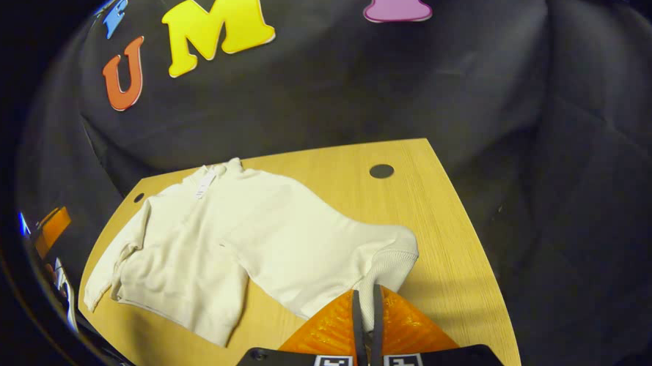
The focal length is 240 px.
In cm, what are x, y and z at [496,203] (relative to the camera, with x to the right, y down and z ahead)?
(61.8, 8.3, 69.2)

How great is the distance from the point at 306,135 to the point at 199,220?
390 millimetres

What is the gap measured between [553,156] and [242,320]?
2.611ft

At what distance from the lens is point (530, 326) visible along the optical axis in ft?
1.263

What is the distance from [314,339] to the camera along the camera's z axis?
8.1 centimetres

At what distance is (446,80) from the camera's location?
0.497 m

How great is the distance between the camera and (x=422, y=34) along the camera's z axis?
1.401 ft

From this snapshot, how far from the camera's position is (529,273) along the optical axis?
47.0 cm

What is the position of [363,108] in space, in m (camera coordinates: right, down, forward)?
(0.093, -0.225, 0.593)

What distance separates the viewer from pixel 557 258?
14.26 inches

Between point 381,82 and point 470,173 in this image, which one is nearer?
point 381,82

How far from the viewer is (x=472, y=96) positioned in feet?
1.649

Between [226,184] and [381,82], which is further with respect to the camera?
[226,184]

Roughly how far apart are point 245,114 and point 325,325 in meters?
0.660

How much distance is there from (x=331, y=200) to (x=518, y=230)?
0.633 metres

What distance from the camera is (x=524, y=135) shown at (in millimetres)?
490

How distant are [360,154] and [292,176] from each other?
0.187 m

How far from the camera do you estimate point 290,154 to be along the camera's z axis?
2.250 ft

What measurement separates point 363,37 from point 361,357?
2.026 feet

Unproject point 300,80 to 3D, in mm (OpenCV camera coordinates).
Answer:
(-76, -297, 555)

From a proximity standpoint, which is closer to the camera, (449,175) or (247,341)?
(247,341)
